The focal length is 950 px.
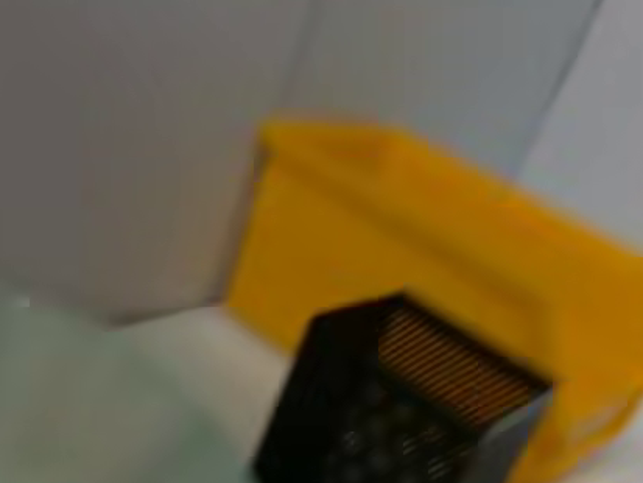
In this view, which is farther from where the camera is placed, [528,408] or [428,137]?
[428,137]

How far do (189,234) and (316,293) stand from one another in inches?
3.08

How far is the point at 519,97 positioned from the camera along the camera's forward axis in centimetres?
80.0

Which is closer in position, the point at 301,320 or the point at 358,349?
the point at 358,349

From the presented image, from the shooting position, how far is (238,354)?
1.761ft

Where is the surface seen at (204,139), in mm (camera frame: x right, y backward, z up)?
(-60, -490, 53)

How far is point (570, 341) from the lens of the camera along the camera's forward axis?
55.5cm

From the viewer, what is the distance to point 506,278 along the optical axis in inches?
17.25

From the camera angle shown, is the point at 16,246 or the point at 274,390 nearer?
the point at 16,246

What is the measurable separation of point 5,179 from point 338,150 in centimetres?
23.5

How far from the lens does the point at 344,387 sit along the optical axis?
1.083 ft

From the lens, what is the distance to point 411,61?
24.59 inches

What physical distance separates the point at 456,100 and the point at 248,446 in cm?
35.2

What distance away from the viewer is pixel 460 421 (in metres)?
0.308

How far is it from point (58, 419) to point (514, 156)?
0.586m

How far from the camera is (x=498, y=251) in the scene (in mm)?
578

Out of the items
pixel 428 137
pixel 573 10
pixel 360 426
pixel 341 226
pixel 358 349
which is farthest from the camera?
pixel 573 10

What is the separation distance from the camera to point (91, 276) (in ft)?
1.541

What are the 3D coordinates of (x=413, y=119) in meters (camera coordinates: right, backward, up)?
(0.063, -0.667, 0.085)

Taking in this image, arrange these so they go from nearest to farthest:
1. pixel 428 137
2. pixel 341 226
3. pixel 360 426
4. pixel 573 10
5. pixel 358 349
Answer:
pixel 360 426
pixel 358 349
pixel 341 226
pixel 428 137
pixel 573 10

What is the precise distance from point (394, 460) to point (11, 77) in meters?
0.209

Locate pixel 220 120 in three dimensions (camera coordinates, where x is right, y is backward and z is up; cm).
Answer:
(-5.3, -49.4, 6.3)

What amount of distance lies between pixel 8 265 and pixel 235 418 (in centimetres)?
13.7
